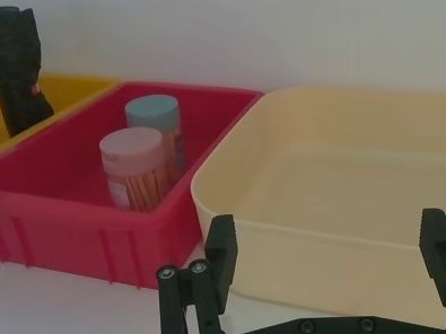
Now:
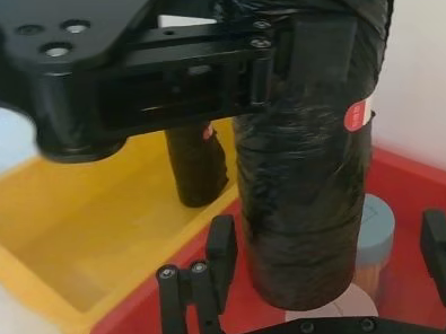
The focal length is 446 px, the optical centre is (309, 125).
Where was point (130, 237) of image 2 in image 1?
out of view
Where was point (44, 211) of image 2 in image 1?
out of view
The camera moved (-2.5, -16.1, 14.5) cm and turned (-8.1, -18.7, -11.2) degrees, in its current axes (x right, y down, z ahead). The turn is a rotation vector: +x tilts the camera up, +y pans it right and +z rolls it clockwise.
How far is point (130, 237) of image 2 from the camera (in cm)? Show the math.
Match in image 1: out of view, so can't triangulate
Estimated depth ≈ 40.6 cm
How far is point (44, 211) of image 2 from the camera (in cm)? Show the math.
Match in image 1: out of view, so can't triangulate
Estimated depth ≈ 40.7 cm
